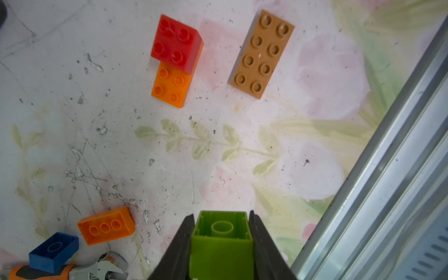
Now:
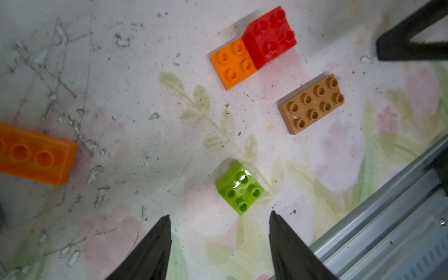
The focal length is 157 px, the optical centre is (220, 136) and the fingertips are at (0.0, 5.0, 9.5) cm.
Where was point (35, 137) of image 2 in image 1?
[104, 216]
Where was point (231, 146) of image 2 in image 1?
[214, 145]
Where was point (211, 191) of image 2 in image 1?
[222, 186]
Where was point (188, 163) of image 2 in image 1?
[193, 177]
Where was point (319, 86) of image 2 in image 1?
[253, 37]
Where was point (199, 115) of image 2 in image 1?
[177, 139]
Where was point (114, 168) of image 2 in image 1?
[153, 207]
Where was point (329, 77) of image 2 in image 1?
[260, 17]
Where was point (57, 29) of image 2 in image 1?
[73, 151]
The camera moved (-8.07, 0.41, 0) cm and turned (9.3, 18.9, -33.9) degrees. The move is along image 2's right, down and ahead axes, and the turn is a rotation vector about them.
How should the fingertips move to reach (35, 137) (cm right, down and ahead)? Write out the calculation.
Match in image 1: (104, 216)
Lens distortion: small
Without the rotation = (104, 216) rotated by (-9.3, -18.9, 33.9) degrees = (-81, 149)
Disparity in x = -81 - 35 = -116 px
Pixels from centre = -81 - 220 = -301 px
Depth = (focal length * move right - pixels from centre * move ahead) / disparity = (157 * (-8.07) - (-301) * 0) / (-116) = (-1266.99 - 0) / (-116) = -1266.99 / (-116) = 10.9 cm
Right of the camera = (x - centre x) * depth / focal length = (35 - 220) * 10.9 / 157 = -12.8 cm
Down from the camera = (y - centre y) * depth / focal length = (137 - 136) * 10.9 / 157 = 0.1 cm
Offset = (right, down, depth) - fingertips = (-12.8, 0.1, 10.9) - (0.0, 5.0, 9.5) = (-12.8, -4.9, 1.4) cm
Would closing now pinch that exact spot? no
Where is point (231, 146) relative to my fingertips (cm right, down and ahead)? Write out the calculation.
Match in image 1: (214, 145)
Lens distortion: small
Without the rotation = (214, 145) rotated by (-9.3, -18.9, 33.9) degrees = (149, 150)
Disparity in x = 149 - 231 = -82 px
Pixels from centre = 149 - 220 = -71 px
Depth = (focal length * move right - pixels from centre * move ahead) / disparity = (157 * (-8.07) - (-71) * 0) / (-82) = (-1266.99 - 0) / (-82) = -1266.99 / (-82) = 15.5 cm
Right of the camera = (x - centre x) * depth / focal length = (231 - 220) * 15.5 / 157 = 1.1 cm
Down from the camera = (y - centre y) * depth / focal length = (146 - 136) * 15.5 / 157 = 1.0 cm
Offset = (right, down, depth) - fingertips = (1.1, 1.0, 15.5) - (0.0, 5.0, 9.5) = (1.1, -4.0, 6.0) cm
Would closing now pinch that exact spot? no
